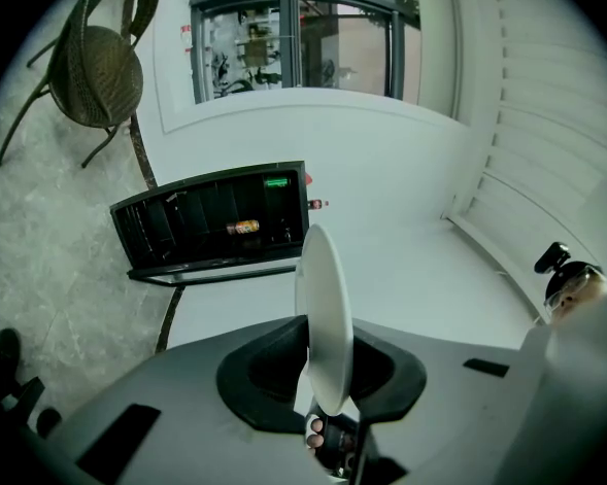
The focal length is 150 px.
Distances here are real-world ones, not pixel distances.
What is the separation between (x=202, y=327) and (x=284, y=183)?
90.1 centimetres

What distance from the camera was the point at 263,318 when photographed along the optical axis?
77.3cm

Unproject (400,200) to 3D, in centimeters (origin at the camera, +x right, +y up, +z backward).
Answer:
(77.2, 34.4, -109.2)

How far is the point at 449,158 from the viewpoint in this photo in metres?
0.925

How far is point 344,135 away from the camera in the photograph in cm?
78.6

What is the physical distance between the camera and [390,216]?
1.163 m

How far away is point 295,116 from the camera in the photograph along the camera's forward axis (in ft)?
2.312

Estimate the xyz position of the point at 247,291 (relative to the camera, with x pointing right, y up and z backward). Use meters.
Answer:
(-0.341, -0.300, -0.905)

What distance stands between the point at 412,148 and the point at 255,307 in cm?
147.9

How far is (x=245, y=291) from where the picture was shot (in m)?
0.906

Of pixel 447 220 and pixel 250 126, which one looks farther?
pixel 447 220

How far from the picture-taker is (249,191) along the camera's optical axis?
2.565 ft

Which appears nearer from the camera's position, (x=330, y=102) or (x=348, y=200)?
(x=330, y=102)

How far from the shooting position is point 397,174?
961 millimetres

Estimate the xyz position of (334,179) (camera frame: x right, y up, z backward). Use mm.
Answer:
(189, 394, -918)

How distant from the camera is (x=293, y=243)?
68.4cm

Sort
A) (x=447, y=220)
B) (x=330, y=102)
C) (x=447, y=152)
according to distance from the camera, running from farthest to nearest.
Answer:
(x=447, y=220)
(x=447, y=152)
(x=330, y=102)

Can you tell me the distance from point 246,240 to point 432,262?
125.4 centimetres

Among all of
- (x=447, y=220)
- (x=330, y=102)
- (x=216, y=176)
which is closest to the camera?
(x=216, y=176)

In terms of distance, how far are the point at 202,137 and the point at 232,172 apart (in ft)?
1.465

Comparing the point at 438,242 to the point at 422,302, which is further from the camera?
the point at 438,242

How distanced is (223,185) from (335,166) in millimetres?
646

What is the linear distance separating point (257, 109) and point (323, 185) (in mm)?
571
